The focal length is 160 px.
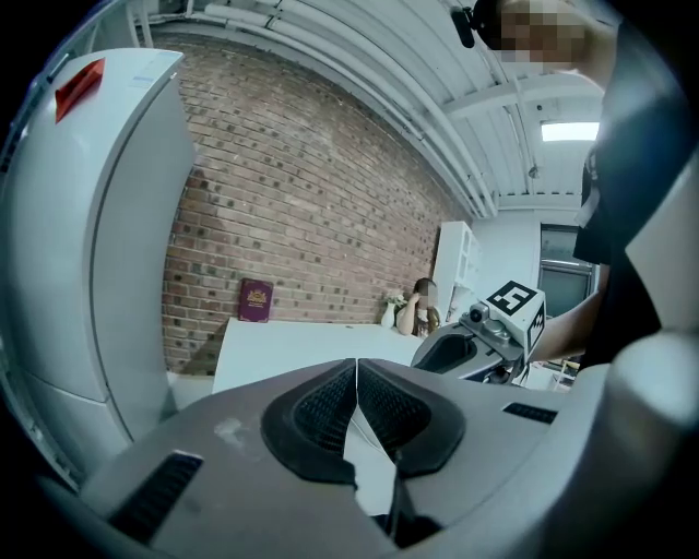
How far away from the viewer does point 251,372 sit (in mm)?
421

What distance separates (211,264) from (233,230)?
7.89 inches

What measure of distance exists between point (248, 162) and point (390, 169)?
3.567 ft

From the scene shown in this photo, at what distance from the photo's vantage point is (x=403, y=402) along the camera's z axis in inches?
2.41

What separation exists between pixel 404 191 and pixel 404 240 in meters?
0.46

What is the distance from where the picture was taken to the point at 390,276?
1.40 meters

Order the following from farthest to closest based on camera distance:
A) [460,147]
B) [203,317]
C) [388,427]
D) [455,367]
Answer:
1. [460,147]
2. [203,317]
3. [455,367]
4. [388,427]

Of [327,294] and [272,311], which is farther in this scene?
[327,294]

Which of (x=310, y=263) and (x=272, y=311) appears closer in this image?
(x=272, y=311)

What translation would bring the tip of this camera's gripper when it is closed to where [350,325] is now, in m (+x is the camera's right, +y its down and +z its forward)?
(-0.032, 0.289, 1.058)

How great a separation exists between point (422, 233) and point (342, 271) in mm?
1008

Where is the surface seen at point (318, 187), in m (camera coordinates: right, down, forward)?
(-0.214, -0.563, 0.928)

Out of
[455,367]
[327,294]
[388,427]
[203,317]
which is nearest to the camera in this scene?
[388,427]

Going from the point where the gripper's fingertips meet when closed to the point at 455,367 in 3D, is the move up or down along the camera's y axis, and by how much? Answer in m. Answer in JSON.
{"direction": "down", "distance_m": 0.045}

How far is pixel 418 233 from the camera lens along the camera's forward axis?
1.57 m

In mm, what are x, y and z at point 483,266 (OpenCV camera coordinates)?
(2090, -189, 2261)

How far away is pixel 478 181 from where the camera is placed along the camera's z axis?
1539 mm

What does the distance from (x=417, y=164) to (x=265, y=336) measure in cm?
198.1

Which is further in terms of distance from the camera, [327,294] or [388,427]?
[327,294]

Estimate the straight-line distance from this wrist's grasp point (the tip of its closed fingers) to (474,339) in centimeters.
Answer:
17.3

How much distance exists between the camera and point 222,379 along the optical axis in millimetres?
340

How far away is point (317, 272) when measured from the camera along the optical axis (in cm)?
101.1

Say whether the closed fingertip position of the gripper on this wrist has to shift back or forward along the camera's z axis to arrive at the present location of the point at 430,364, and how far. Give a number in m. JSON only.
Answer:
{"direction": "forward", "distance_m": 0.078}

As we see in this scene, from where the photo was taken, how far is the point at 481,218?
236.2cm

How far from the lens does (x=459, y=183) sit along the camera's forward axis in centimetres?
175.4

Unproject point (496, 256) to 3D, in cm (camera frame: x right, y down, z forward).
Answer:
(227.4, -36.1, 213.8)

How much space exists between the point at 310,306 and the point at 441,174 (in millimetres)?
2141
